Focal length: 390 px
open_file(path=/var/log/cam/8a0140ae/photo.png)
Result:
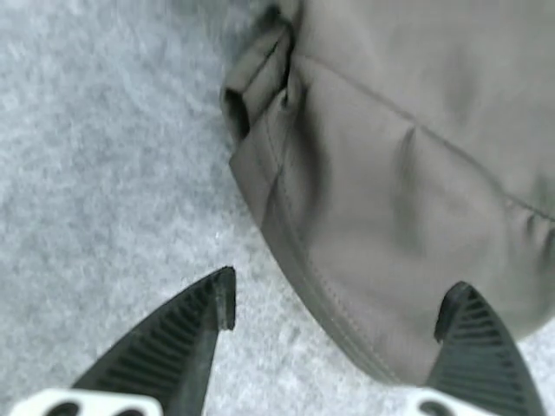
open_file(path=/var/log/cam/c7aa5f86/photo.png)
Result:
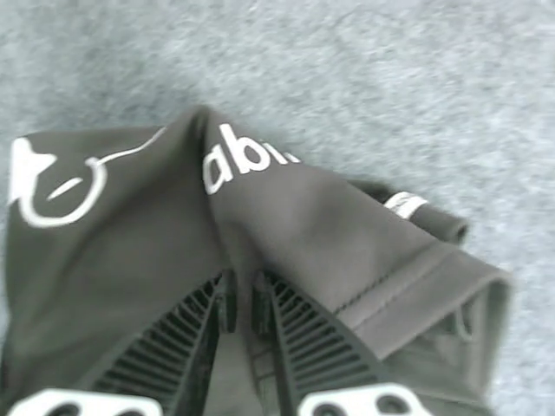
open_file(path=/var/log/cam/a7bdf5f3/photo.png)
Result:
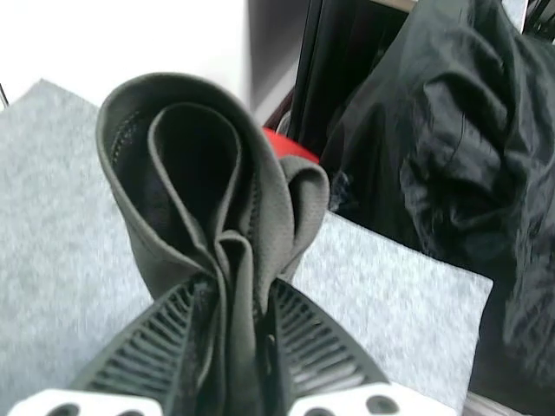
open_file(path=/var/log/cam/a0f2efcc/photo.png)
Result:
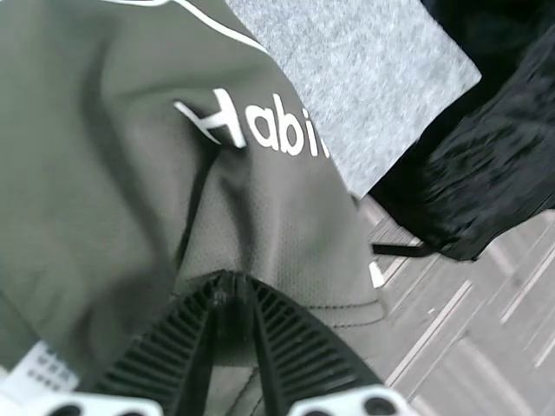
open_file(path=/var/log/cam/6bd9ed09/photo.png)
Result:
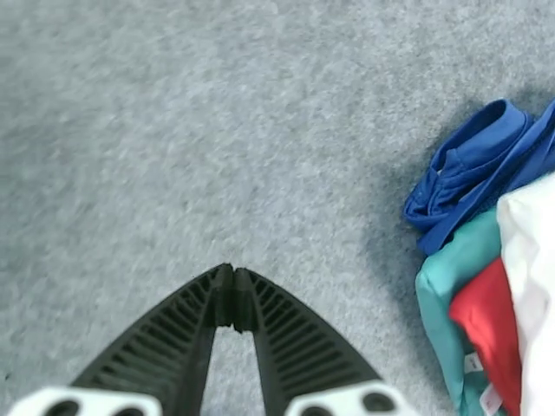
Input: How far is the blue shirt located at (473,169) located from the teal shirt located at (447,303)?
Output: ~7.9 centimetres.
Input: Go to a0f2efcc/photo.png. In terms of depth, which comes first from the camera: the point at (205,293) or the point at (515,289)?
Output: The point at (205,293).
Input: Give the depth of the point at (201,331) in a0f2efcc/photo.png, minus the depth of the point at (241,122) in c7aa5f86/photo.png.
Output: -8.7 centimetres.
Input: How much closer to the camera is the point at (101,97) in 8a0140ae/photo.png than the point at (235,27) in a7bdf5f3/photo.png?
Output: 76.4 centimetres.
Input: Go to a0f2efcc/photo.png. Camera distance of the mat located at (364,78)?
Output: ~23.2 centimetres.
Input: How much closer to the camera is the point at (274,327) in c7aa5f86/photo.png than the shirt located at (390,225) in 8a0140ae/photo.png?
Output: 3.7 centimetres.
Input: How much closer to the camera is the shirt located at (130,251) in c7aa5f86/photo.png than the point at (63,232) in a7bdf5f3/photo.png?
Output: 22.8 centimetres.
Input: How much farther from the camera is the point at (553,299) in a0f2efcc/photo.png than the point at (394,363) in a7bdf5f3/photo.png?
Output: 96.4 centimetres.
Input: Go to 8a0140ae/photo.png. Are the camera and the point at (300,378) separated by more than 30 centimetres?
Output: No.
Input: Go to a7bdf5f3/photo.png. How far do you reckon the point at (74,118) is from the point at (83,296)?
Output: ~21.6 centimetres.
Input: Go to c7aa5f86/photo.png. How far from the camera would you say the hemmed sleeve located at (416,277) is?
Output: ~13.4 centimetres.
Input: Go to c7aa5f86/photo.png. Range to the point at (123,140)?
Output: ~15.9 centimetres.
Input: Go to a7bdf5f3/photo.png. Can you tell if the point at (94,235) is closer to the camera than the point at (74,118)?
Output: Yes.
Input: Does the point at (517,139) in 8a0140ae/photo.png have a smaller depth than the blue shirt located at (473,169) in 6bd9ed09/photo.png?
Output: Yes.
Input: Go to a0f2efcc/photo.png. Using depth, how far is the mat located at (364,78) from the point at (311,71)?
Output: ~3.5 centimetres.
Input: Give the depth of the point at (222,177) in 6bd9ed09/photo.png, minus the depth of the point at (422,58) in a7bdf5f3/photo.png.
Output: -29.4 centimetres.
